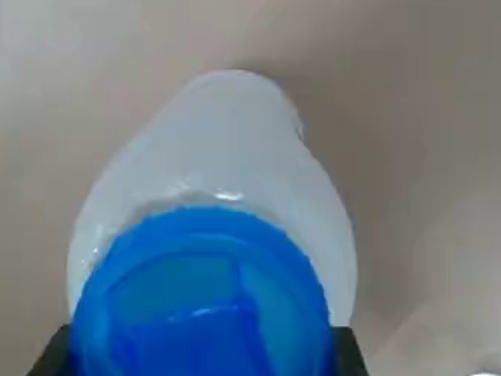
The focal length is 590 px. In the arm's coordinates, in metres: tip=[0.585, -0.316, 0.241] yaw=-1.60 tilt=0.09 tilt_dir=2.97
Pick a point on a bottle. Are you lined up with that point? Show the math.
Bottle: pixel (212, 271)
Going straight down, the gripper lands at: (209, 349)
Gap right in the picture ≈ 0.003 m
Gap up in the picture ≈ 0.031 m
Picture right, in the arm's axes = (cos(yaw), sin(yaw)) = (cos(-1.60), sin(-1.60)) = (-0.029, -1.000)
Picture up, in the arm's axes = (-sin(yaw), cos(yaw)) = (1.000, -0.029)
Move = gap right × picture right + gap up × picture up = 0.003 × (-0.029, -1.000) + 0.031 × (1.000, -0.029) = (0.031, -0.004) m
Goal = tip + move = (0.585, -0.316) + (0.031, -0.004) = (0.616, -0.320) m
Length of the move = √(0.031² + (-0.004)²) = 0.031 m
Lined up (within 0.02 m)? 0.031 ≥ 0.02, so no
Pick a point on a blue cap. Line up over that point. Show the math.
Blue cap: pixel (202, 331)
Going straight down, the gripper lands at: (209, 349)
Gap right in the picture ≈ 0.000 m
Gap up in the picture ≈ 0.020 m
Picture right, in the arm's axes = (cos(yaw), sin(yaw)) = (cos(-1.60), sin(-1.60)) = (-0.029, -1.000)
Picture up, in the arm's axes = (-sin(yaw), cos(yaw)) = (1.000, -0.029)
Move = gap right × picture right + gap up × picture up = 0.000 × (-0.029, -1.000) + 0.020 × (1.000, -0.029) = (0.020, -0.001) m
Goal = tip + move = (0.585, -0.316) + (0.020, -0.001) = (0.605, -0.317) m
Length of the move = √(0.020² + (-0.001)²) = 0.02002 m
Lined up before moving (within 0.02 m)? 0.02002 ≥ 0.02, so no
